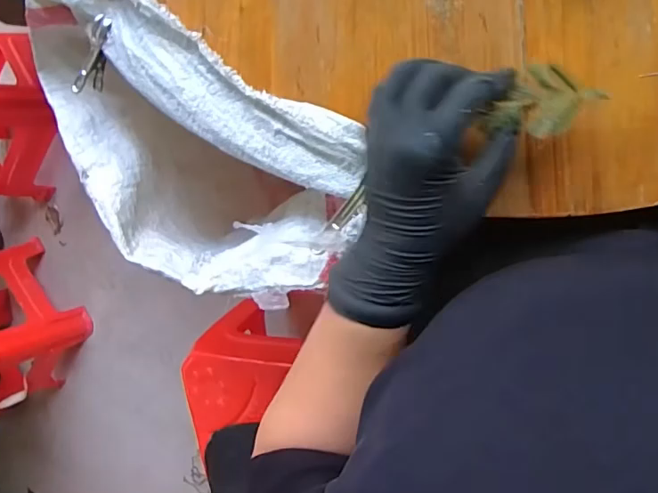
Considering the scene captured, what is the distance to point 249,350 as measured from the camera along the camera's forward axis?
812mm

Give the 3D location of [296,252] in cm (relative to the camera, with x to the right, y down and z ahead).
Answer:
(-2.8, 0.5, 46.2)

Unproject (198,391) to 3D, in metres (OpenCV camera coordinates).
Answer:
(-0.213, 0.230, 0.834)

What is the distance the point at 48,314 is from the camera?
59.67 inches

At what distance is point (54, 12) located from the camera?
509mm

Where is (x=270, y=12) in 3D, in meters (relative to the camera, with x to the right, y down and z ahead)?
(-0.054, -0.184, 0.414)

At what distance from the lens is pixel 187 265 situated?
20.88 inches

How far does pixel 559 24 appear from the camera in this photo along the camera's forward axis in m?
0.332

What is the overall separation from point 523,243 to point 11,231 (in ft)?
6.222

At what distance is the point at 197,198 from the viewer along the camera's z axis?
2.316 feet

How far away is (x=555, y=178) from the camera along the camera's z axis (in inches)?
13.94

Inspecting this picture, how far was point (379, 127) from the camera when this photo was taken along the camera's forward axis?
0.321 meters

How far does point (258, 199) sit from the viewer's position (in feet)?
2.564

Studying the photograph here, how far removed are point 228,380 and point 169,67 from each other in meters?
0.495
